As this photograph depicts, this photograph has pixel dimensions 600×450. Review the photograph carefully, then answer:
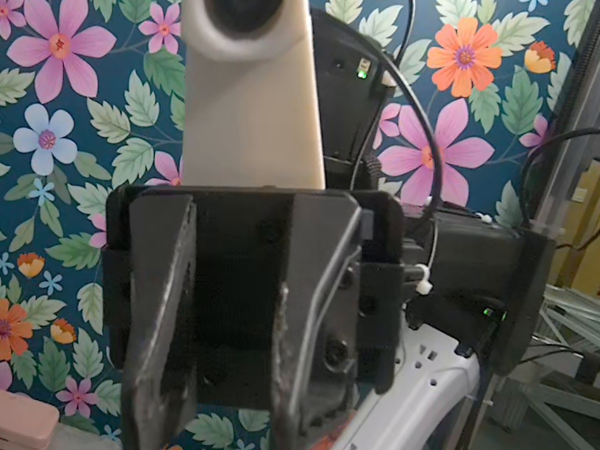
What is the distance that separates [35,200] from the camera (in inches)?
26.69

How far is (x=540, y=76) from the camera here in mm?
730

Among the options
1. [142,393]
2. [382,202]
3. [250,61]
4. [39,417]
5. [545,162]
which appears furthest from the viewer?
[545,162]

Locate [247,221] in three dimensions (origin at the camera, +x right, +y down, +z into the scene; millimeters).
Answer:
(-19, -1, 173)

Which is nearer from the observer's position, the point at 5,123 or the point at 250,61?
the point at 250,61

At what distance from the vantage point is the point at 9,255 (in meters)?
0.69

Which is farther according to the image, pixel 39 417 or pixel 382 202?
pixel 39 417

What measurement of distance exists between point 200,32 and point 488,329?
41.1 cm

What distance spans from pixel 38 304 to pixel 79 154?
0.21 metres

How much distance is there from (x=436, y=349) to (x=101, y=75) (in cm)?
49.9

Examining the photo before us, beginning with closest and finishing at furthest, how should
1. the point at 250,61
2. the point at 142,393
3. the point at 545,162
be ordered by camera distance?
the point at 142,393 → the point at 250,61 → the point at 545,162

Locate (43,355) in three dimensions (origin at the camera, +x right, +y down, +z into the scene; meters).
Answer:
(-0.378, 0.179, 0.718)

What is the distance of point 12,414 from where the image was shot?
1.963 feet

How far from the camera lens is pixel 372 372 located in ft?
0.61

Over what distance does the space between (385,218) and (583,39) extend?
2.127 feet

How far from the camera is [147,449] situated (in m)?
0.12

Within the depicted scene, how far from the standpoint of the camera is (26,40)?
2.090 ft

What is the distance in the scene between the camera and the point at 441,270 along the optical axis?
1.396ft

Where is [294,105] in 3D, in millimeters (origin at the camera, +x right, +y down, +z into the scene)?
(-4, -36, 173)

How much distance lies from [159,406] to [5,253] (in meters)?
0.68

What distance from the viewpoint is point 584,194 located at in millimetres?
728

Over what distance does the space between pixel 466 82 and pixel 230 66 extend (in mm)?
609
